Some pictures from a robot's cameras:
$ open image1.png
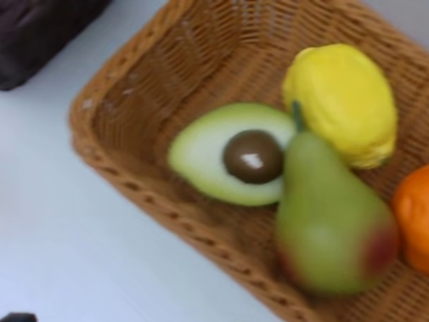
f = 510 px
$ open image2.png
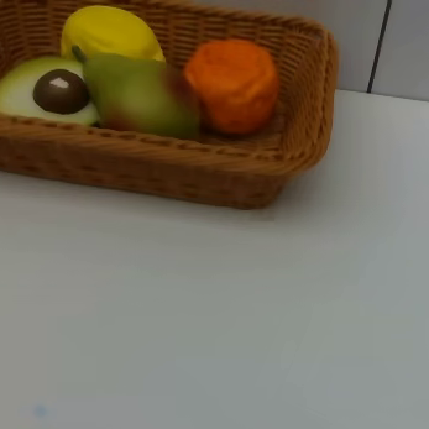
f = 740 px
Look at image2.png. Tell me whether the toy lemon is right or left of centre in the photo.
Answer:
left
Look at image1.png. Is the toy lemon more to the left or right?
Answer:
right
